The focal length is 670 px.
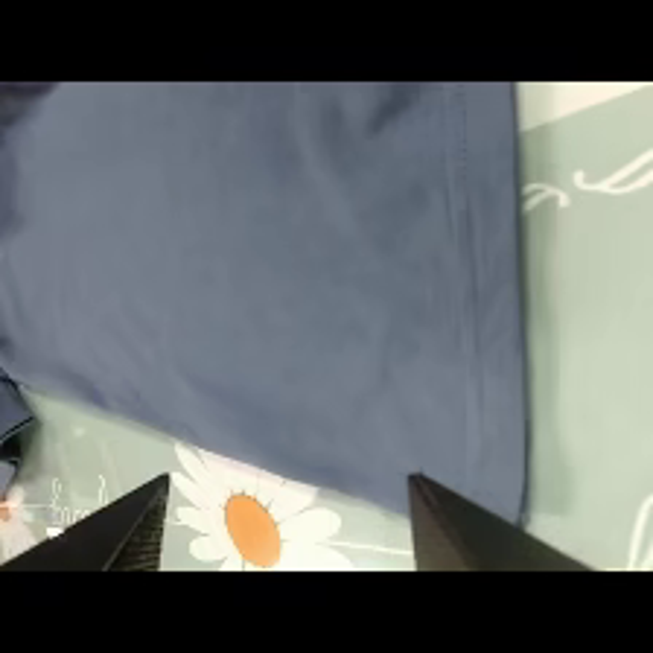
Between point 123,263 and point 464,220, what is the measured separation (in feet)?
0.642

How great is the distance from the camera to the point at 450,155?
0.206 metres

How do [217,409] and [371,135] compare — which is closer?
[371,135]

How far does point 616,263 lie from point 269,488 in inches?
7.38

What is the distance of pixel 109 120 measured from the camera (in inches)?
12.65

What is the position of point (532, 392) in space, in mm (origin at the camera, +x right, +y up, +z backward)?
(79, -9, -211)

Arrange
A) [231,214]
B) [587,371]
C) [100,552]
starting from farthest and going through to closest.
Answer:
1. [231,214]
2. [587,371]
3. [100,552]

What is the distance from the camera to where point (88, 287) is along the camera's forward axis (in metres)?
0.377

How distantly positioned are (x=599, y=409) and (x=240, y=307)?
0.152 metres

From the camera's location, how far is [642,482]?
0.642 ft

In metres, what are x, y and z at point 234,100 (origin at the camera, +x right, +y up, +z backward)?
(-0.019, 0.103, -0.262)

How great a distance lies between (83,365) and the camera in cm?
40.7

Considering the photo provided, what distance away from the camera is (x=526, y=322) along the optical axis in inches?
8.10

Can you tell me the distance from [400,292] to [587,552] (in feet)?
0.340

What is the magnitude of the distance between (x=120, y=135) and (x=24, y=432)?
267mm

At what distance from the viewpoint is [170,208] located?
30.7cm

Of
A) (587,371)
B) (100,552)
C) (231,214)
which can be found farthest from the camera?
(231,214)

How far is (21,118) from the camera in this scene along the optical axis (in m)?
0.376

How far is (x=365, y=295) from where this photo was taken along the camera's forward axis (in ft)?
0.803

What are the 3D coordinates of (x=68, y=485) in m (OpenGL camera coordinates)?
(-0.152, -0.087, -0.472)

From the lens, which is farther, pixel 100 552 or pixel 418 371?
pixel 418 371

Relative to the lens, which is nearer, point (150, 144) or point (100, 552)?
point (100, 552)

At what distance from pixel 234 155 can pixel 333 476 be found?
0.139m
